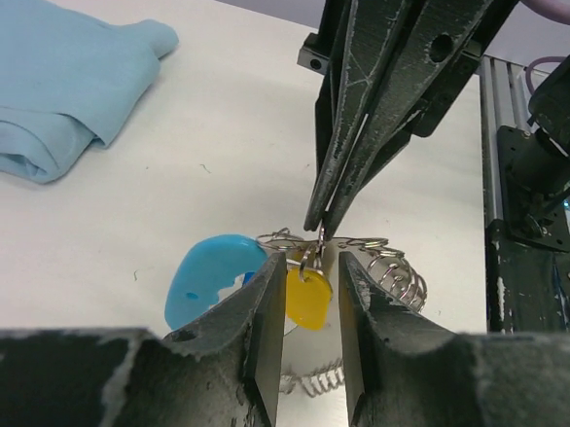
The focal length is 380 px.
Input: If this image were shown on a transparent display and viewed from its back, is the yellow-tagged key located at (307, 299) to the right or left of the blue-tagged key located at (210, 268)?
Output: left
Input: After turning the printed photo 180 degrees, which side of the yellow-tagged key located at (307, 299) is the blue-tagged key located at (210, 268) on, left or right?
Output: right
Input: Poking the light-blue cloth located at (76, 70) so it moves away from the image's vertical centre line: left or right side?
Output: right
